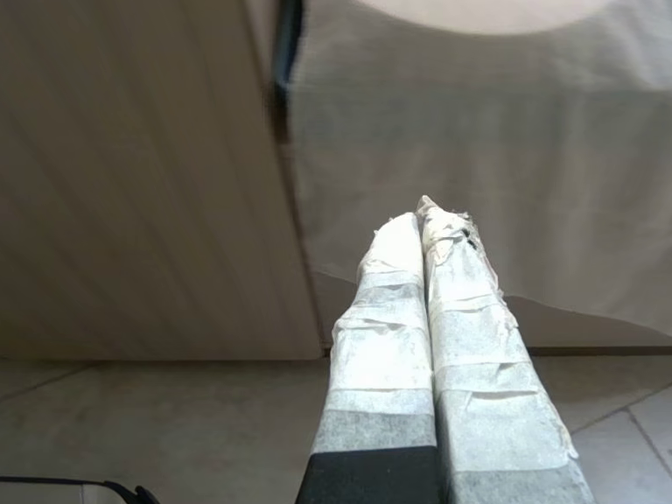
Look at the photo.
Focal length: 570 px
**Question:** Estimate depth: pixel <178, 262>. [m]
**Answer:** Approximately 0.504 m.

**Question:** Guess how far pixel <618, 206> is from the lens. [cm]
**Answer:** Somewhere near 40.9 cm.

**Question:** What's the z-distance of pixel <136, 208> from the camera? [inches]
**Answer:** The depth is 17.3 in.

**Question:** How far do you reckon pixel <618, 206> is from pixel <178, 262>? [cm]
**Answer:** Best guess: 36.6 cm.

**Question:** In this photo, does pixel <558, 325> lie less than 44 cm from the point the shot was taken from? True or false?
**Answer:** False.

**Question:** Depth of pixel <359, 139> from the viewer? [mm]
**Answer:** 383 mm or so.

